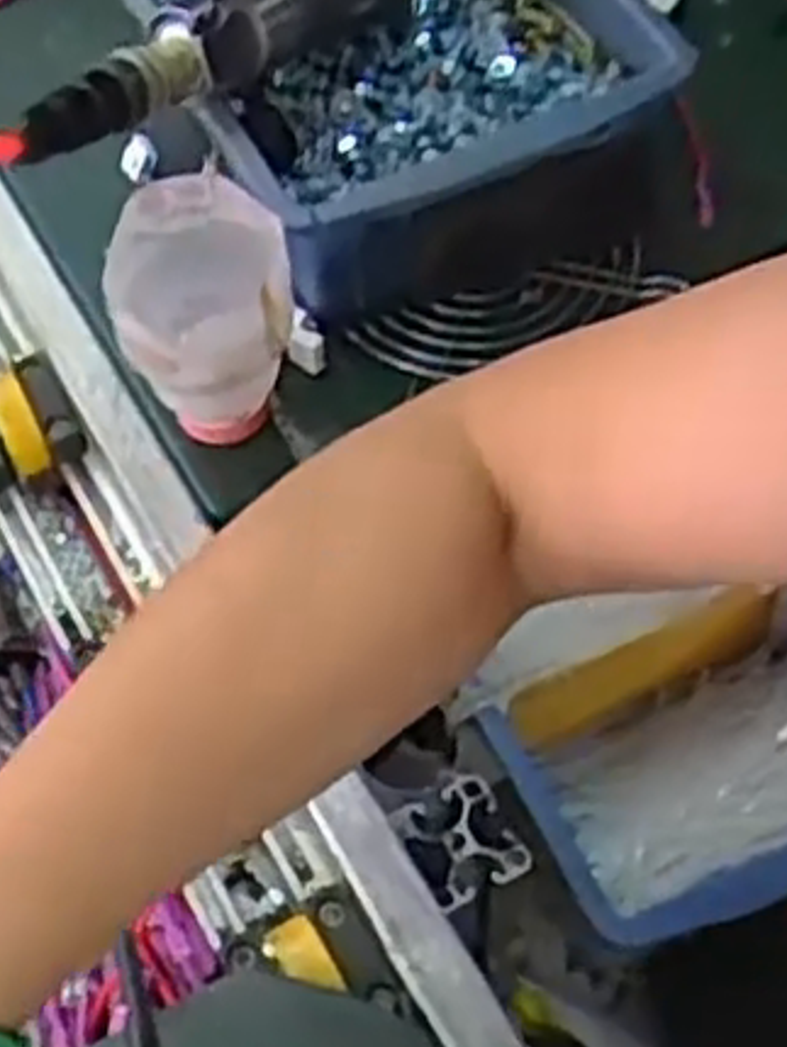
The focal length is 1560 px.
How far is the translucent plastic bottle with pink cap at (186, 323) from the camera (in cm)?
60.1
